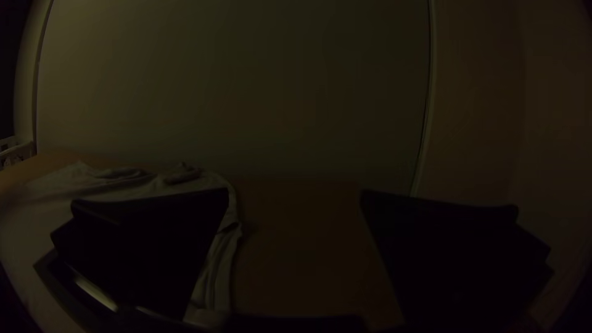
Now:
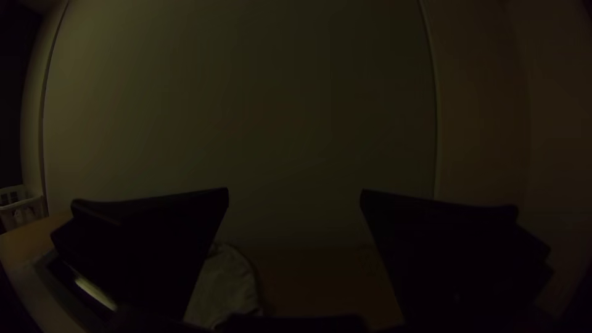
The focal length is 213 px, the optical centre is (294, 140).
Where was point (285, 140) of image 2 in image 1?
[281, 68]
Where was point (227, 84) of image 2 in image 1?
[229, 13]
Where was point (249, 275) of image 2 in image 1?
[231, 196]
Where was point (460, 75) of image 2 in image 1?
[457, 41]
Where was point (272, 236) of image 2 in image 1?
[258, 165]
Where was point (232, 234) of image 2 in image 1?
[218, 161]
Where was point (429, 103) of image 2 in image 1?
[424, 59]
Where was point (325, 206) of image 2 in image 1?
[314, 138]
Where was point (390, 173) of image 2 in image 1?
[381, 116]
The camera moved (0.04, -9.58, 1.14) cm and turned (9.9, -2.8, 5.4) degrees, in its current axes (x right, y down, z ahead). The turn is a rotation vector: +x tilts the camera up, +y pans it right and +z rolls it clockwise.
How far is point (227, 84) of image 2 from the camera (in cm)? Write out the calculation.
In image 1: (229, 13)
Lens distortion: too large to triangulate
Depth by eye ≈ 55.3 cm
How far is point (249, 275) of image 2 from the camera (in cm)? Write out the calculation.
In image 1: (231, 196)
Lens distortion: too large to triangulate
Depth by eye ≈ 38.9 cm
